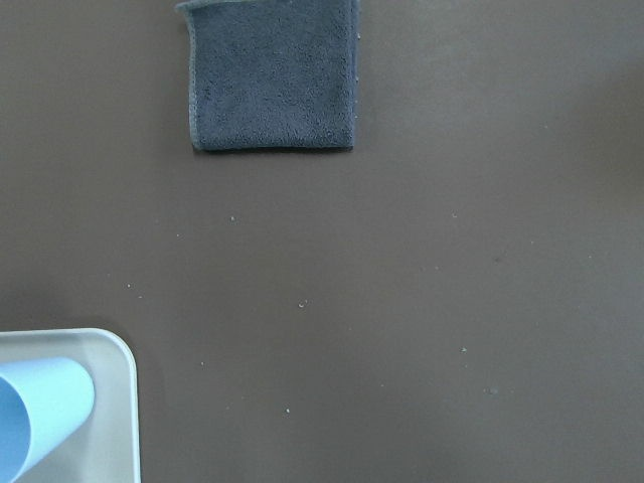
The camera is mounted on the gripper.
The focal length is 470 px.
[request] Find the distance between the surface at column 190, row 352 and the camera. Answer in millimeters. A rough figure will do.
[reply] 352 millimetres.
[request] How far do you reckon the surface at column 190, row 352 is from the surface at column 366, row 451, in millimeters? A rough figure will do.
[reply] 149 millimetres.
[request] From where this photo was taken, how far away is the surface at column 366, row 451, in millimeters? A rough figure will do.
[reply] 336 millimetres.
[request] How far into the scene is the surface at column 437, row 342, counting from the camera, in millimeters? A rough figure will do.
[reply] 336 millimetres.
[request] How far is the surface at column 453, row 459 from where the picture was taken, in millimeters? A rough figure will do.
[reply] 331 millimetres.
